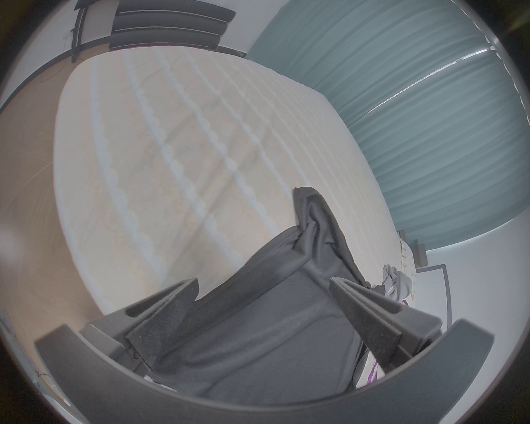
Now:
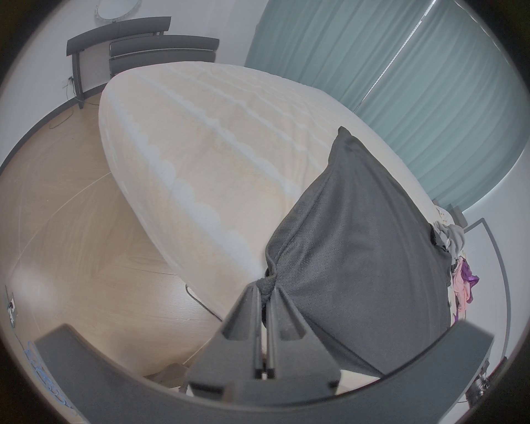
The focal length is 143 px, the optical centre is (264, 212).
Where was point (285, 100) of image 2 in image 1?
[239, 116]
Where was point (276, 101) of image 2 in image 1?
[220, 122]
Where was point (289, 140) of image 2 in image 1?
[192, 198]
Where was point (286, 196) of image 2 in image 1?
[154, 279]
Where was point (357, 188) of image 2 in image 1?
[255, 264]
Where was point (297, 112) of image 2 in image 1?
[241, 140]
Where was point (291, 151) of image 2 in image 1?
[184, 218]
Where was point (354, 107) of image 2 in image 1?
[351, 120]
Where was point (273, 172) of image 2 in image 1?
[150, 251]
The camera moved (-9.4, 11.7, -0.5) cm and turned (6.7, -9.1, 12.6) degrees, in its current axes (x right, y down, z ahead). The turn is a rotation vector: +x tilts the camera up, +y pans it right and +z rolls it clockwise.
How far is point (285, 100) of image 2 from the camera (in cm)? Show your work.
Match in image 1: (239, 116)
Lens distortion: too large to triangulate
Depth by eye: about 28.4 cm
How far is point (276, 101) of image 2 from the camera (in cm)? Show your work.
Match in image 1: (220, 122)
Lens distortion: too large to triangulate
Depth by eye: about 25.3 cm
